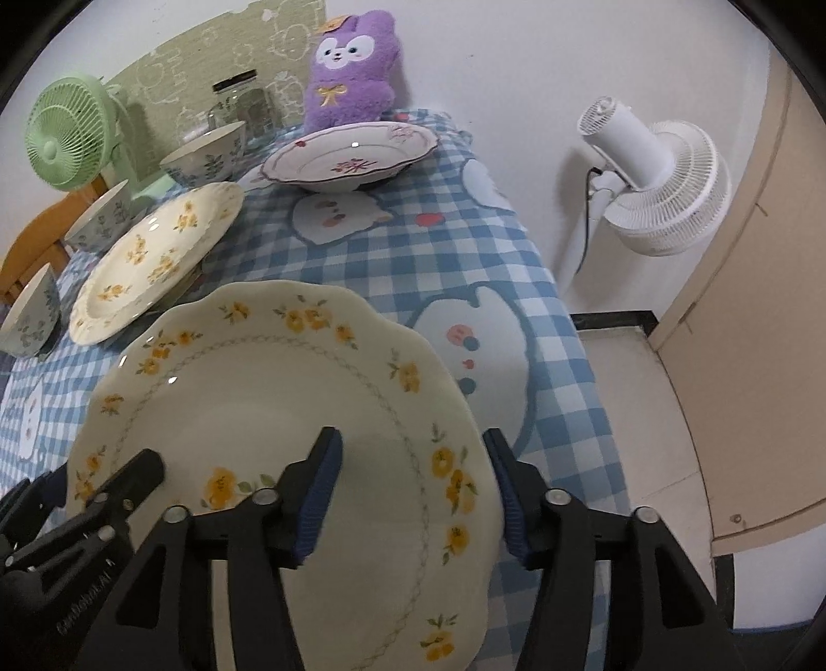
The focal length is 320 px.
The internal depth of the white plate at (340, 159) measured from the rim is 27 mm.
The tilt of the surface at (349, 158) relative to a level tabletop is 3 degrees.
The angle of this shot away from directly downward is 36 degrees.
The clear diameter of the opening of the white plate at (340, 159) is 163 mm.
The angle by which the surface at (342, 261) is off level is 0 degrees.
